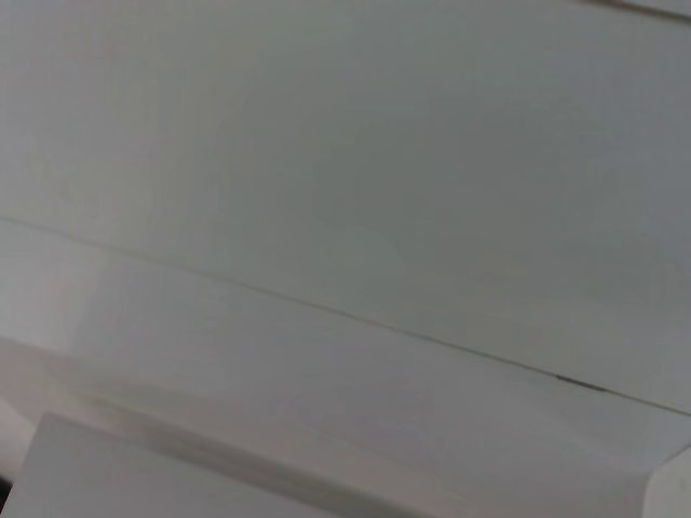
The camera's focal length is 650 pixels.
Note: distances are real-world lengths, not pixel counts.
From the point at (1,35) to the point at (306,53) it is 0.235 metres.
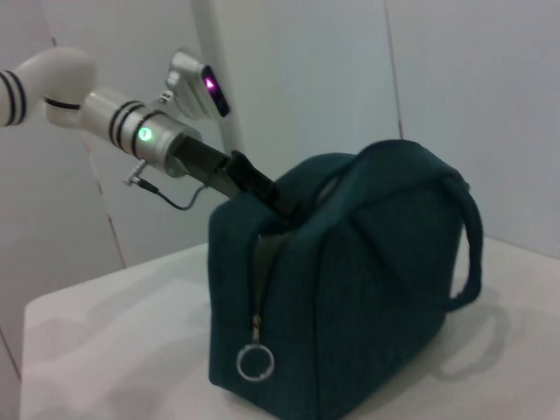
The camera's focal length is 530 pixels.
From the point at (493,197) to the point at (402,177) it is 0.319 metres.
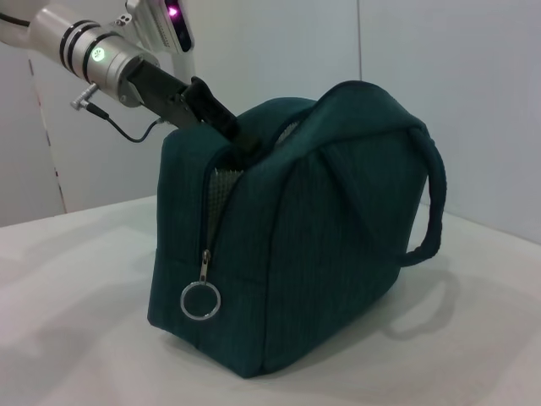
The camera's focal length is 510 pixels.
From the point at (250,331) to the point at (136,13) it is 0.376 metres.
